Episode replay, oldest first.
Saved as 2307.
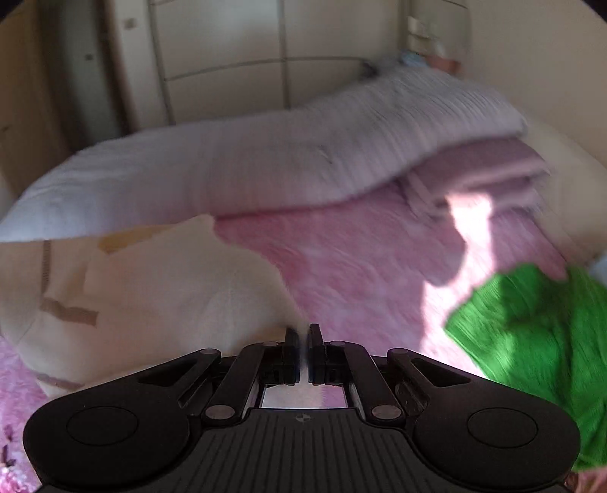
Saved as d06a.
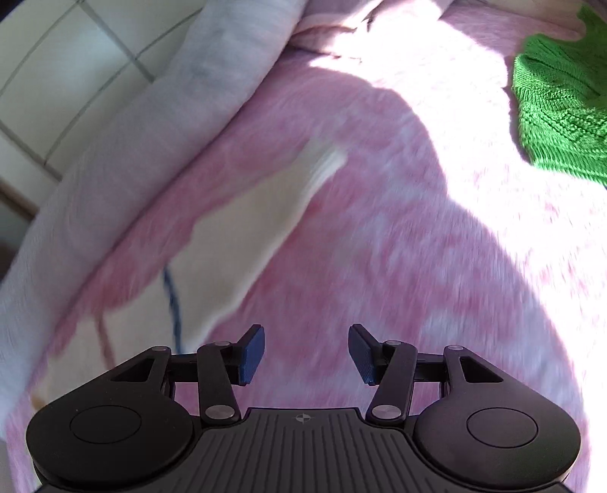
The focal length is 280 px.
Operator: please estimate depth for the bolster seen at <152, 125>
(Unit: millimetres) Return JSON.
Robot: {"estimate_mm": 348}
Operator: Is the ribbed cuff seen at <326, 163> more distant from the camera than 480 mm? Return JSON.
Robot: {"estimate": false}
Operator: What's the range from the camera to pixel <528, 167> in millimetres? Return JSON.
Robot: {"estimate_mm": 169}
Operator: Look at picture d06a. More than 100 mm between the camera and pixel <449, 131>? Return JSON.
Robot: {"estimate": true}
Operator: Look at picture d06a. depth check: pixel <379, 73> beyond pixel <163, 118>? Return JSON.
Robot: {"estimate": false}
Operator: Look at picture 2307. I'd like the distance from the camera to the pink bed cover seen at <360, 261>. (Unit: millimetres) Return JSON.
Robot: {"estimate_mm": 589}
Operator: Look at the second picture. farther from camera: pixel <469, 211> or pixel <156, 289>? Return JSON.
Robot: {"estimate": "pixel <156, 289>"}
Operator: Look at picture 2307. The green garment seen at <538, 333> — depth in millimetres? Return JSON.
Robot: {"estimate_mm": 364}
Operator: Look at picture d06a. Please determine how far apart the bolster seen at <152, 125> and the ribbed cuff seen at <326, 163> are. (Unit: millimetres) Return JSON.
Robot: {"estimate_mm": 290}
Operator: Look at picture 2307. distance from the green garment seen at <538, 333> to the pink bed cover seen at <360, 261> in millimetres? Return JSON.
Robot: {"estimate_mm": 403}
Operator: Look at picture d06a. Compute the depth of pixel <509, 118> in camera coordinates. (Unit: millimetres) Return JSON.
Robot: {"estimate_mm": 195}
